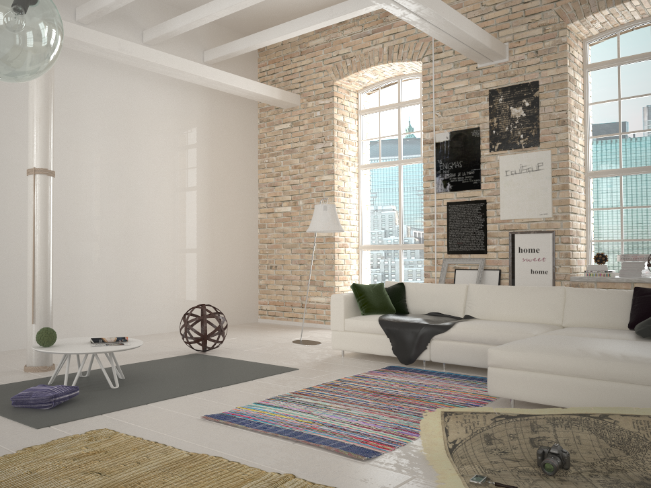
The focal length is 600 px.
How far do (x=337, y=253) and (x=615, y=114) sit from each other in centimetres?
396

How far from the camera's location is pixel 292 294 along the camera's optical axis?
31.4ft

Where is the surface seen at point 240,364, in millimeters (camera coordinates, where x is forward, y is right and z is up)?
(5864, -839, -1193)

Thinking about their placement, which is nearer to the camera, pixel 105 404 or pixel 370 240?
pixel 105 404

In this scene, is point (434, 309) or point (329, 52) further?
point (329, 52)

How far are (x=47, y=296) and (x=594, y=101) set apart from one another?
22.0 feet

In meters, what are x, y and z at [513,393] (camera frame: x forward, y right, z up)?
(4.35, 1.28, -1.03)

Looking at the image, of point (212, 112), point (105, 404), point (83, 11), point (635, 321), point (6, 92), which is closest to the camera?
point (105, 404)

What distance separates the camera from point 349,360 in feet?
20.7

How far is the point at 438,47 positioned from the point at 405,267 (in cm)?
314

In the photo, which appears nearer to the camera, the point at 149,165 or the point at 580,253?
the point at 580,253

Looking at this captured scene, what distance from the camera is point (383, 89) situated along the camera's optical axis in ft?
31.1

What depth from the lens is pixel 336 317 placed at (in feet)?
21.4

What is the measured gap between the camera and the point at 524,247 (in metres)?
7.52

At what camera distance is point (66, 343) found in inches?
190

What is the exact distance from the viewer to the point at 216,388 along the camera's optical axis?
4.80 metres

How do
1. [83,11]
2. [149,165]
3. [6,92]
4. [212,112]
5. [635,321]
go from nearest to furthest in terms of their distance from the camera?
1. [635,321]
2. [6,92]
3. [83,11]
4. [149,165]
5. [212,112]

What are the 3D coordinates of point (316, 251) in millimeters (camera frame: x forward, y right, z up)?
(9326, -148, -120)

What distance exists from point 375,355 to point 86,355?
321 centimetres

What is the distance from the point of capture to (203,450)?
3228 millimetres

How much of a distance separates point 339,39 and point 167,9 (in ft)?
8.51

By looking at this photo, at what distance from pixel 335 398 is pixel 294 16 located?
663 cm

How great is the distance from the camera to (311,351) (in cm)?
683
